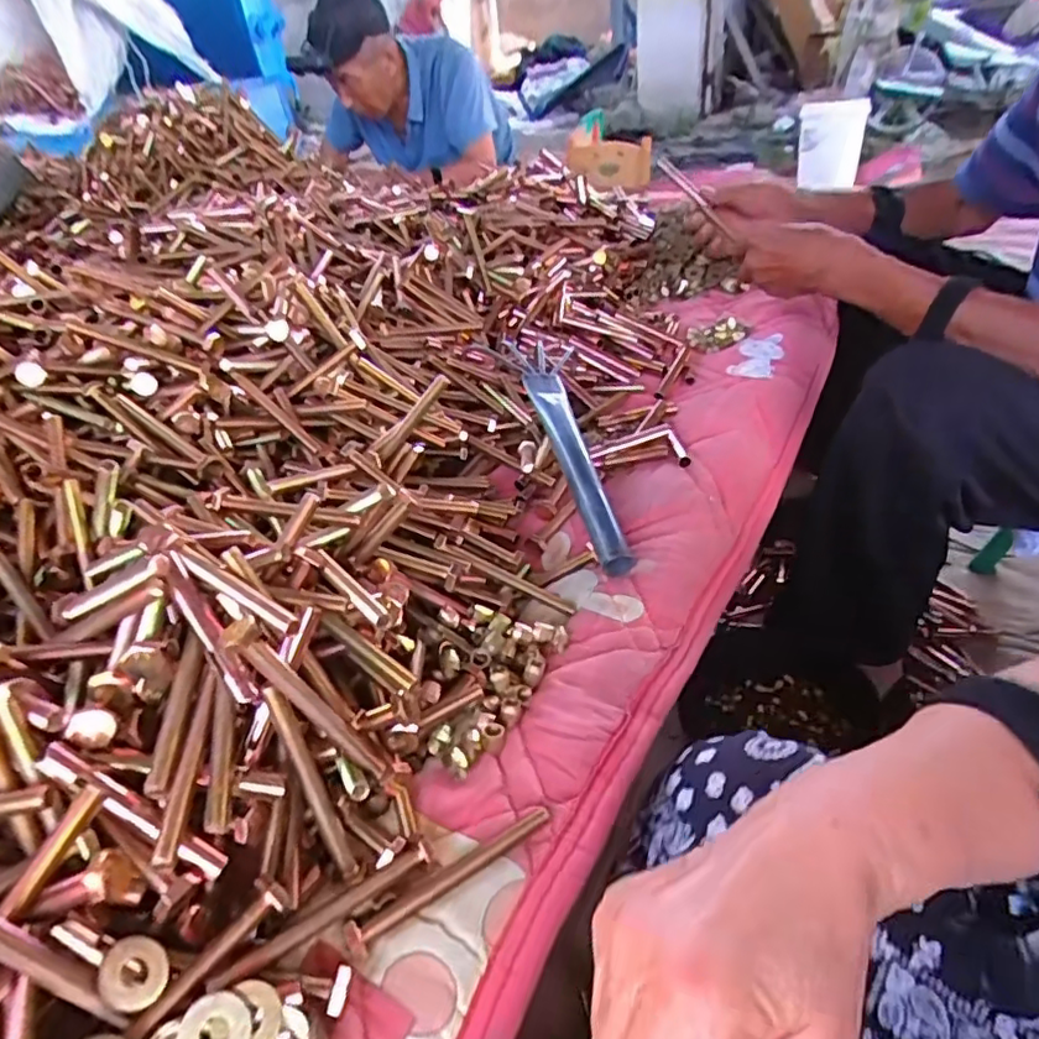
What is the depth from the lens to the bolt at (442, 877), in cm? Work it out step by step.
Edge pixels: (358, 937), (547, 811)
Physical size across the view: about 10.4 cm
Size in the image = sqrt((547 - 358)^2 + (937 - 811)^2) = 227 px
Focal length: about 710 px
Distance from the camera = focal length * physical size / size in the image = 710 * 10.4 / 227 = 32.5 cm
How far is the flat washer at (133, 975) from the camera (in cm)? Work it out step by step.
Edge pixels: (133, 935), (133, 1014)
Physical size across the view: about 3.0 cm
Size in the image = 1014 - 935 = 79 px
Distance from the camera = focal length * physical size / size in the image = 710 * 3.0 / 79 = 27.0 cm
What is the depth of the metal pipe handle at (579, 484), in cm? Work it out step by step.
Edge pixels: (537, 371), (623, 574)
Physical size across the view: about 17.5 cm
Size in the image = sqrt((623 - 537)^2 + (574 - 371)^2) = 220 px
Distance from the camera = focal length * physical size / size in the image = 710 * 17.5 / 220 = 56.5 cm
